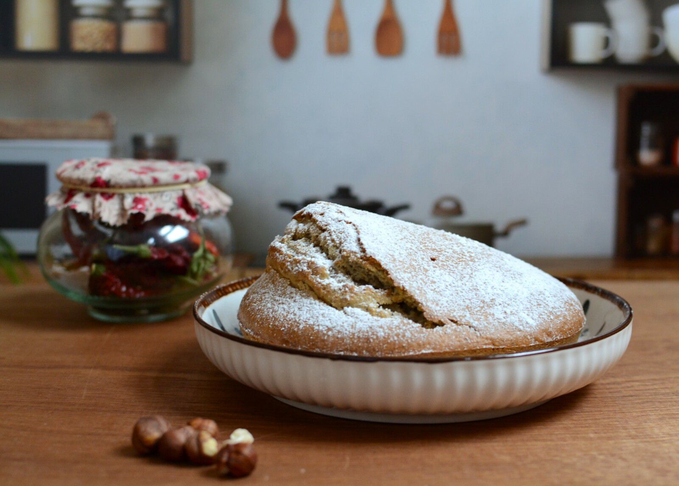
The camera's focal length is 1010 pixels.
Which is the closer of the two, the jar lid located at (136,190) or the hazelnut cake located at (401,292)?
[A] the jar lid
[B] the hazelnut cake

[B]

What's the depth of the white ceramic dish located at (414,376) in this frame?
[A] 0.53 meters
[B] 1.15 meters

[A]

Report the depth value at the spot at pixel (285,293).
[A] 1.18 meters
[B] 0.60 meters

[B]

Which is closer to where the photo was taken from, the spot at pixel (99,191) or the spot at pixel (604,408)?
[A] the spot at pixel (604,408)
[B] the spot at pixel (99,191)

[A]

